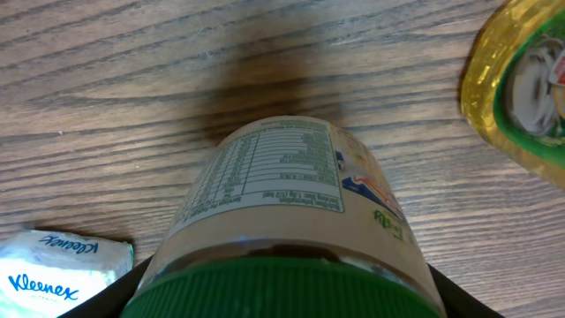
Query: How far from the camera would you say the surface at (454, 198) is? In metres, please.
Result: 0.141 metres
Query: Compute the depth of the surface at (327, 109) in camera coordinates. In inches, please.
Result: 4.8 inches
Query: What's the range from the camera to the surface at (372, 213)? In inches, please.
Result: 2.4 inches
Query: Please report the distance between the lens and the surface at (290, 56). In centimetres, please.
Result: 11.2 centimetres
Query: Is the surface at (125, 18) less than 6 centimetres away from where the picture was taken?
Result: nope
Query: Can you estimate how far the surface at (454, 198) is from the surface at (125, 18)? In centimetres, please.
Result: 16.3 centimetres
